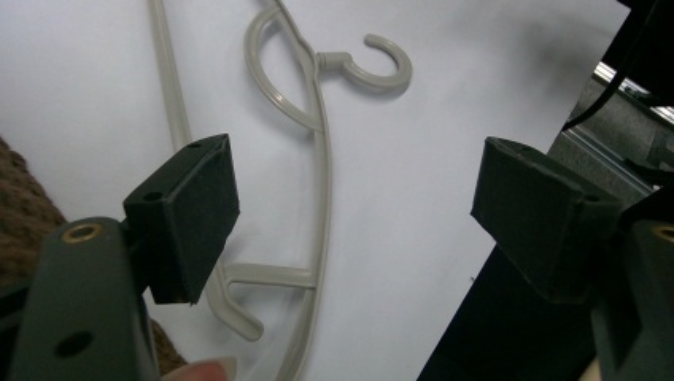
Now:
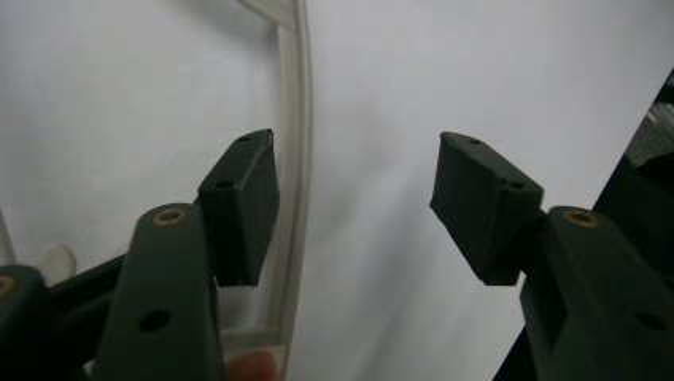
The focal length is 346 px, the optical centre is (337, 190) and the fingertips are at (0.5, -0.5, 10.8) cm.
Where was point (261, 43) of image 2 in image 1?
[304, 141]
